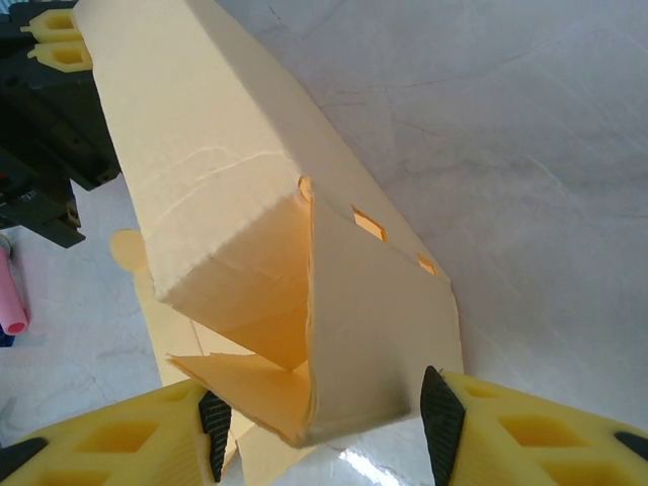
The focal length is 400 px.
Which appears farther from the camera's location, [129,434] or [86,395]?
[86,395]

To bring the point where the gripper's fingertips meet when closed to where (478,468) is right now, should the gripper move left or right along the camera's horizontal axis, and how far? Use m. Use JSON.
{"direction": "right", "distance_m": 0.024}

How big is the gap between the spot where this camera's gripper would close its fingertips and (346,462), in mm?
96

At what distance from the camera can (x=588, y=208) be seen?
0.129 meters

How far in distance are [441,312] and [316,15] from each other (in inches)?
7.31

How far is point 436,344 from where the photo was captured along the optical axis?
11.7 centimetres

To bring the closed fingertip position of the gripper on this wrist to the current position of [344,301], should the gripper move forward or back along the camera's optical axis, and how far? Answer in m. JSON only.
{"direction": "back", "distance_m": 0.017}

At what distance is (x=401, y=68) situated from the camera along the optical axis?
0.184 metres

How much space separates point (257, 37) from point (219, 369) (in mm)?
238

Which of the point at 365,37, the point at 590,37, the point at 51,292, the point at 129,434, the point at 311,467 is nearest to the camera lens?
the point at 129,434

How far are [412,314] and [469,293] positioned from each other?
0.055 meters

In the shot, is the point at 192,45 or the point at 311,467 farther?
the point at 311,467

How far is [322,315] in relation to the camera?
0.228ft

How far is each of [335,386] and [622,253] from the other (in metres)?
0.107

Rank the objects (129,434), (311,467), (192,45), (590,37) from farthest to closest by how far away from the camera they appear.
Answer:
(311,467) → (590,37) → (192,45) → (129,434)

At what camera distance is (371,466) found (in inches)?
6.35

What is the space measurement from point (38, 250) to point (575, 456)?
1.778 ft

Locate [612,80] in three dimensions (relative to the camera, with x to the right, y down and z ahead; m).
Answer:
(0.097, -0.054, 0.131)

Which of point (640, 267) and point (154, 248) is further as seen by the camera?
point (640, 267)

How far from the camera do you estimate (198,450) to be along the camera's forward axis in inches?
2.87

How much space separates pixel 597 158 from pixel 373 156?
0.088 m

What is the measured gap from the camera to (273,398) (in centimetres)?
7.6

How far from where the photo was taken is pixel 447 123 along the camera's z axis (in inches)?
6.49

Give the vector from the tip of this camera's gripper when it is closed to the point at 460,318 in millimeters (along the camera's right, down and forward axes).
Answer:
(51, -7, 56)

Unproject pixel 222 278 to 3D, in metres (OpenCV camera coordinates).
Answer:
(-0.020, 0.007, 0.080)

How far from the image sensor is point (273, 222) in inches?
2.91

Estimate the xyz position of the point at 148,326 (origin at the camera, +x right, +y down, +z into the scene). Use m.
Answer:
(-0.121, 0.058, 0.280)
